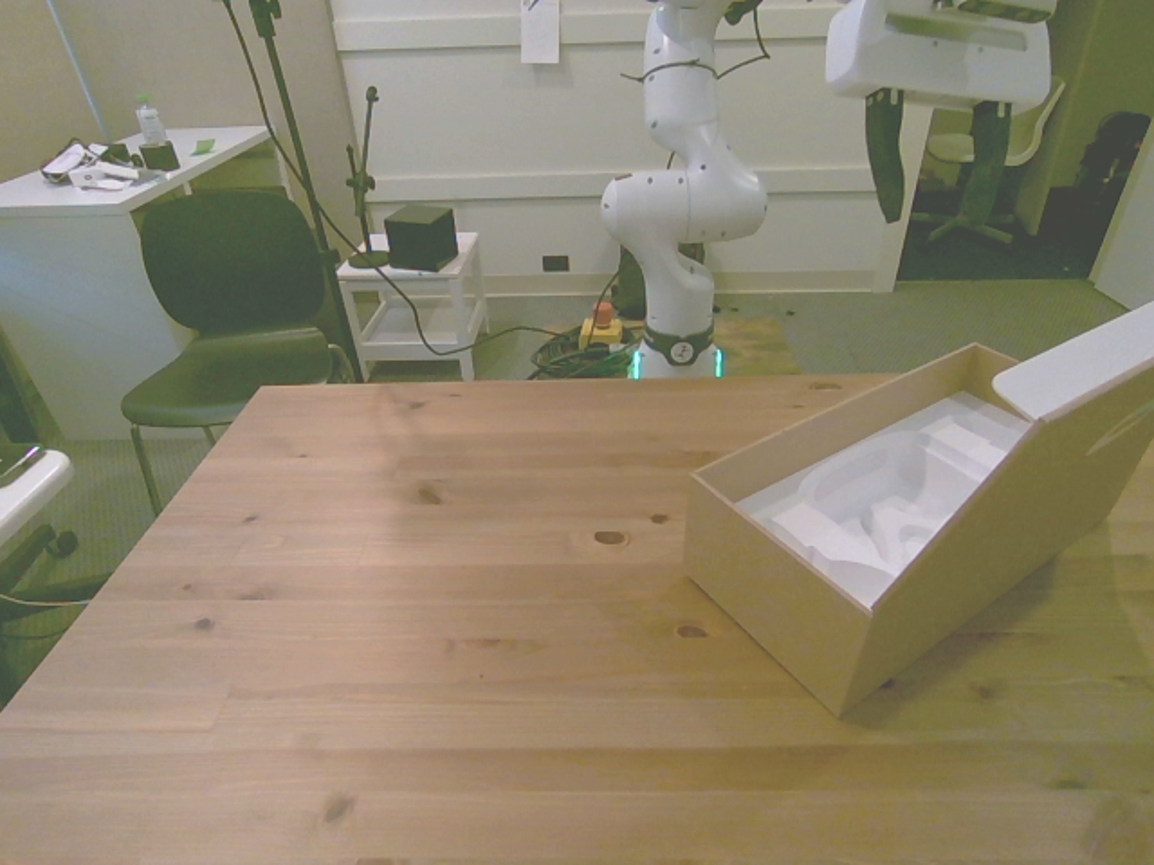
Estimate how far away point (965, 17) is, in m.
0.566
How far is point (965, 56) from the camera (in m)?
0.570
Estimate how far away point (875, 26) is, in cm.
54.3
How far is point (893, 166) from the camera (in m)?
0.570
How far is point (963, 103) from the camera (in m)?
0.608
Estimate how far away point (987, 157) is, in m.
0.594
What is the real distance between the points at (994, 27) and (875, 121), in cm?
12.3
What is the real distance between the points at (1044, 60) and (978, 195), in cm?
11.9
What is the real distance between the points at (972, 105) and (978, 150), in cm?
4.3
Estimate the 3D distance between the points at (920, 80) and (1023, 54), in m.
0.105
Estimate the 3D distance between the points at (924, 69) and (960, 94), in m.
0.042
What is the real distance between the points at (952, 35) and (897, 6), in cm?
5.9
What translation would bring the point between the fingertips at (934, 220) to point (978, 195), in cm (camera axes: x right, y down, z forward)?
3.9, -2.3, 0.5
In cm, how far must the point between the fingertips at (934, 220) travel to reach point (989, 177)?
5.7
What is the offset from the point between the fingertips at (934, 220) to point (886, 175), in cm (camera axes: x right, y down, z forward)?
-5.0, -3.1, -2.1
